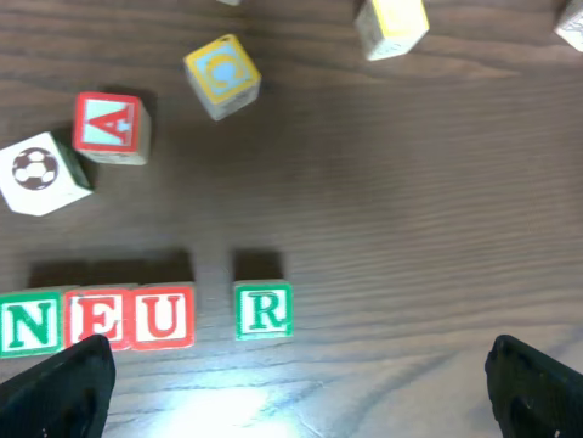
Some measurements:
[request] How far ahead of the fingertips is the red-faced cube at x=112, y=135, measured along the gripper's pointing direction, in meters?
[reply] 0.124 m
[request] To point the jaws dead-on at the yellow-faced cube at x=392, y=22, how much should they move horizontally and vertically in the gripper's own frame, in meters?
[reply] 0.057 m to the right / 0.074 m up
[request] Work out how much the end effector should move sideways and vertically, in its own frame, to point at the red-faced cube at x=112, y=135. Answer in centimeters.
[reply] 9.2 cm to the left / 2.3 cm up
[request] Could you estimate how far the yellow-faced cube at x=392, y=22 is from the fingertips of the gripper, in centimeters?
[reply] 20.8 cm
